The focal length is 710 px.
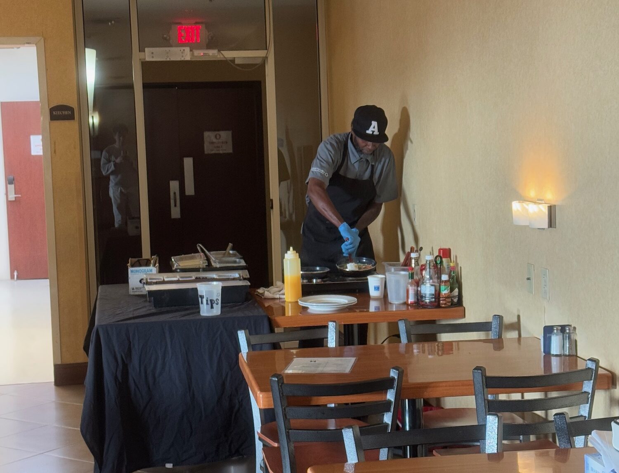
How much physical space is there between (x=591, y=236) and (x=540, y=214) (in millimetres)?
259

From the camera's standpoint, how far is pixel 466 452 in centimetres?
208

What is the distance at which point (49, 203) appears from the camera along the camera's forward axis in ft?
15.7

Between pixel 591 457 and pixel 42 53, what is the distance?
4.42 m

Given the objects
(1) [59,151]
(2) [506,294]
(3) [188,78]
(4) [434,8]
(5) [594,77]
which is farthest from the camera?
(3) [188,78]

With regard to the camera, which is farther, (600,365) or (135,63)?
(135,63)

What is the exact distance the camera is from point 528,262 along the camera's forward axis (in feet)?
8.10

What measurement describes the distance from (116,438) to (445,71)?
210 cm

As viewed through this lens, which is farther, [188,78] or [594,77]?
[188,78]

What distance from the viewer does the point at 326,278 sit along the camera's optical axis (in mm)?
3496

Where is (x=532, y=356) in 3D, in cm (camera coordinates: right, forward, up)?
(70, 224, -38)

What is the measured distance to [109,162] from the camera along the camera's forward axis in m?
5.19

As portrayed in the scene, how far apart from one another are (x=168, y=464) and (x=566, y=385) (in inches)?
66.5

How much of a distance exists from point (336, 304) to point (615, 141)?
1.38 m

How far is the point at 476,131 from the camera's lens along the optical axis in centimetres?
288

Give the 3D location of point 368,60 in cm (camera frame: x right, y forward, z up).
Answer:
(37, 449, 111)

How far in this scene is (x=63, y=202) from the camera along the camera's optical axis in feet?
15.8

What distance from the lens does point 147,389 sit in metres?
2.87

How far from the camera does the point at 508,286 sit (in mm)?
2660

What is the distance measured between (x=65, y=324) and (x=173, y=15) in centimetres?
241

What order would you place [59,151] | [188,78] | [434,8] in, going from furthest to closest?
[188,78] > [59,151] > [434,8]

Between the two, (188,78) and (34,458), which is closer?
(34,458)

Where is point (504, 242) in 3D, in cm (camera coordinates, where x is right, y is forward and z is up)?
(73, 265, -2)
